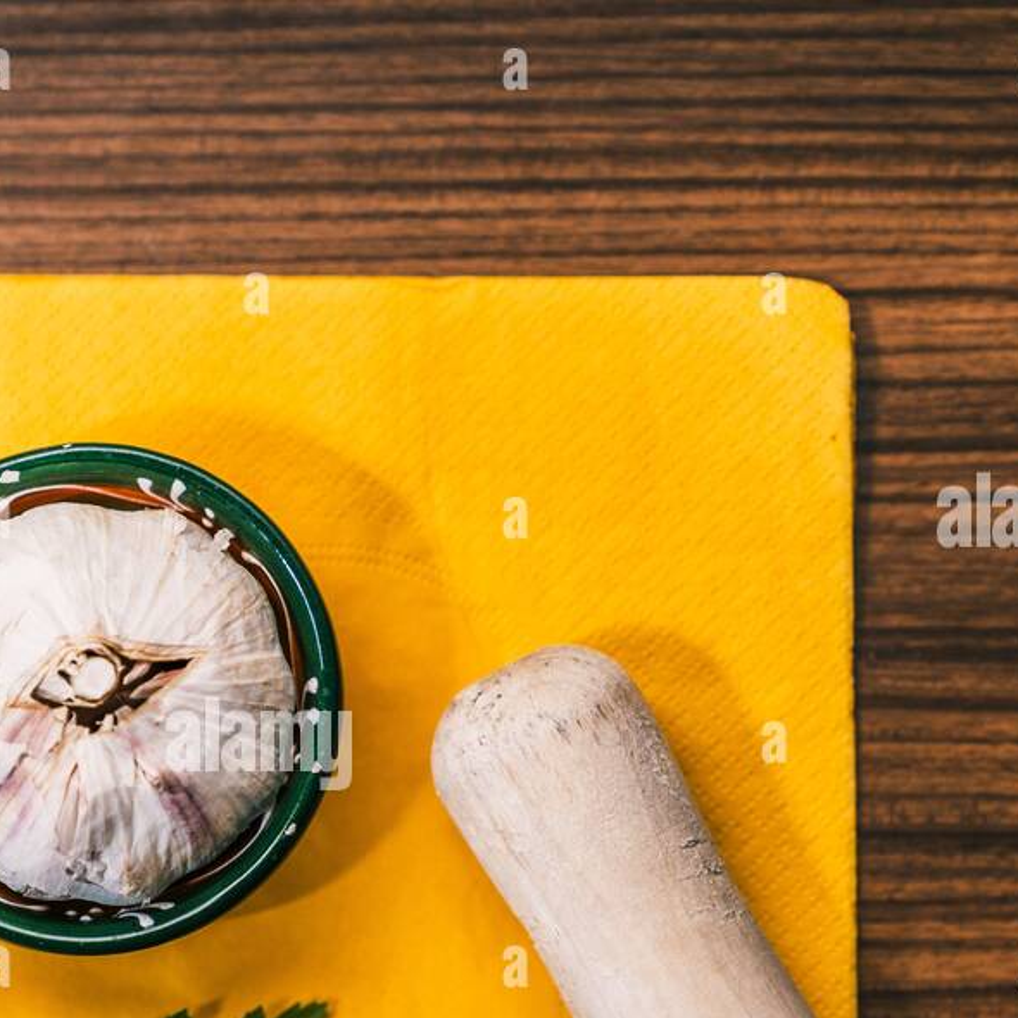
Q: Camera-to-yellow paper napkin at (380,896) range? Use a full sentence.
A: In this image, the depth of the yellow paper napkin at (380,896) is roughly 0.333m.
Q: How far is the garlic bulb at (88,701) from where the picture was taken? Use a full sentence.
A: The distance between the camera and the garlic bulb at (88,701) comes out to 0.289m.
